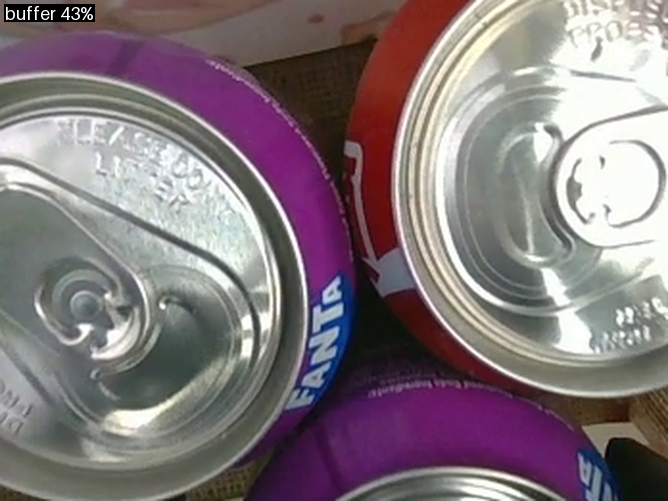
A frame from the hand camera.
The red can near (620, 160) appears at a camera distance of 3 inches.
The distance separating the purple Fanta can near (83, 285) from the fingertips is 3 inches.
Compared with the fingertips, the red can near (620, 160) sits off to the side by 1 inch to the right.
